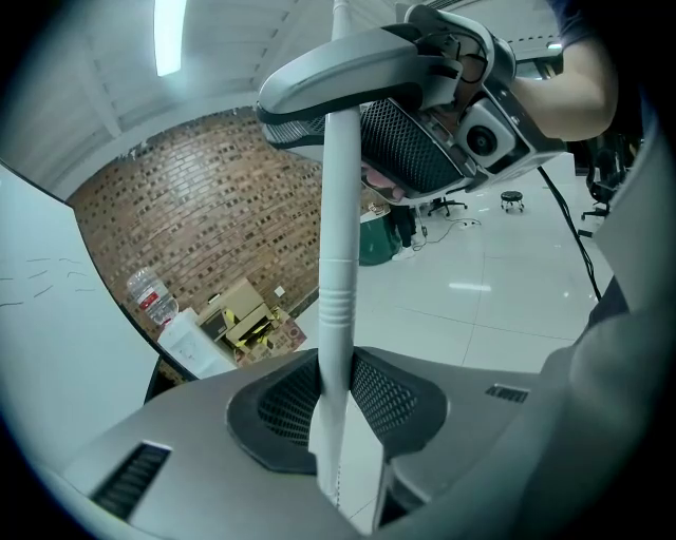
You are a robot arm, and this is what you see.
[request] Tell me which of point (x=470, y=338) and point (x=270, y=182) sits nearer to the lens.
[1] point (x=270, y=182) [2] point (x=470, y=338)
[reply] 2
[request] Please tell me whether point (x=472, y=347) or point (x=205, y=150) is farther from the camera.
[1] point (x=205, y=150) [2] point (x=472, y=347)
[reply] 1
[request] How far into the scene is point (x=270, y=289), counting from the camera?
[1] 30.3 centimeters [2] 93.4 centimeters [3] 53.2 centimeters [4] 164.1 centimeters
[reply] 4
